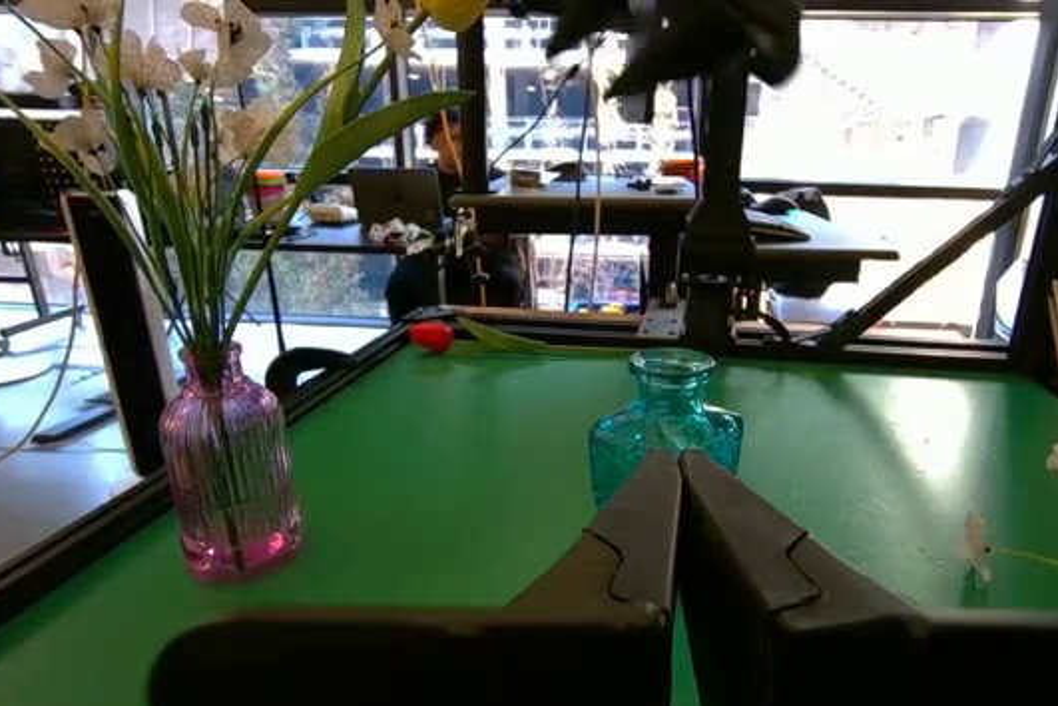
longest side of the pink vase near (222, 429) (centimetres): 12.6
